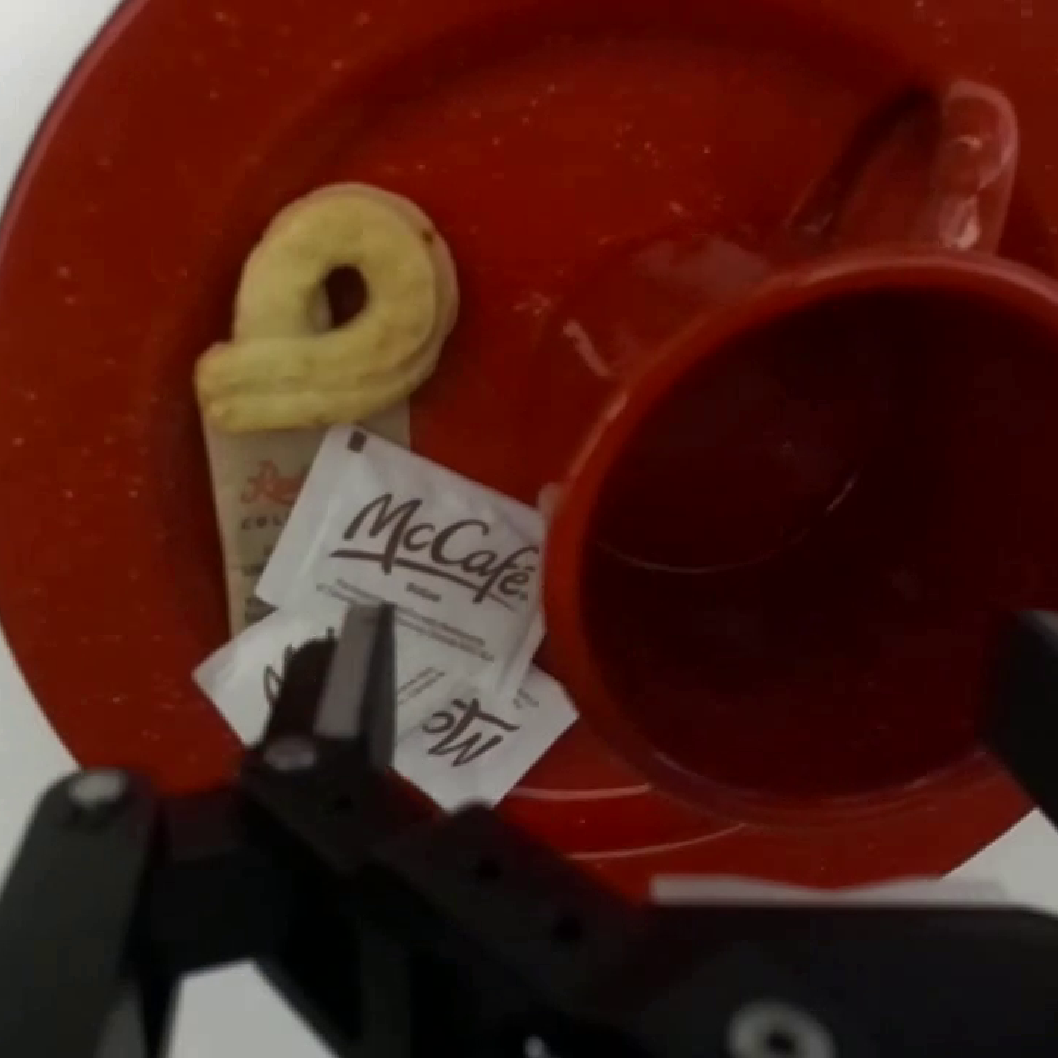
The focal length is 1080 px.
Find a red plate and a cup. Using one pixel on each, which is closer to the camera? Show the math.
Red plate: pixel (581, 122), depth ~ 21.4 cm
Cup: pixel (869, 472), depth ~ 23.8 cm
Compare the depths: 21.4 < 23.8
Answer: red plate
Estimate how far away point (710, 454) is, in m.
0.239
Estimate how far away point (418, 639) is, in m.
0.237
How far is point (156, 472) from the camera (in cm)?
22.5
